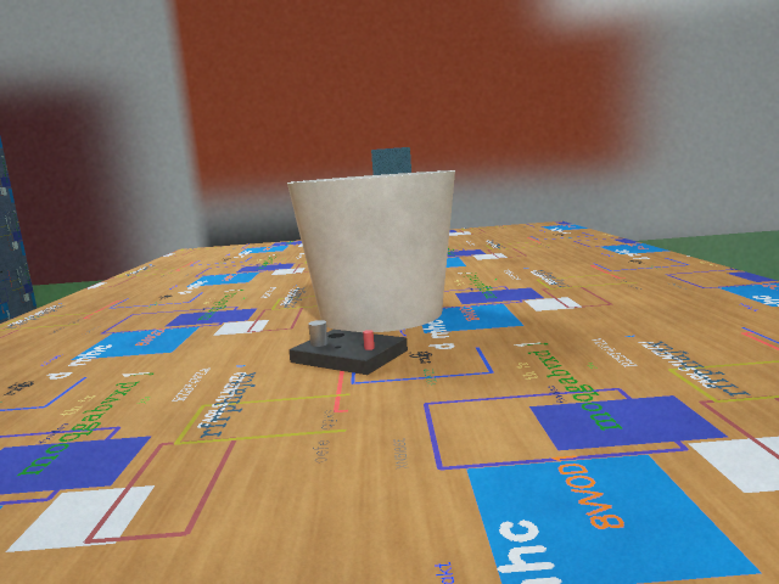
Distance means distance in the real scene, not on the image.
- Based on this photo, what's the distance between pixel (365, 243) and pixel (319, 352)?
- approx. 9.1 cm
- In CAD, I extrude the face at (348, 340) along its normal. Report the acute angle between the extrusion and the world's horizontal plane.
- approx. 88°
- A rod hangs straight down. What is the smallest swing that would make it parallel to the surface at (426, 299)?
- approx. 8°
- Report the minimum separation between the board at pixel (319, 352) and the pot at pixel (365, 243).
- approx. 2.3 cm
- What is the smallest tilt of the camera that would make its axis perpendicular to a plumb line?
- approx. 12°
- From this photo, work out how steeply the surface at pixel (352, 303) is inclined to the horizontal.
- approx. 82°
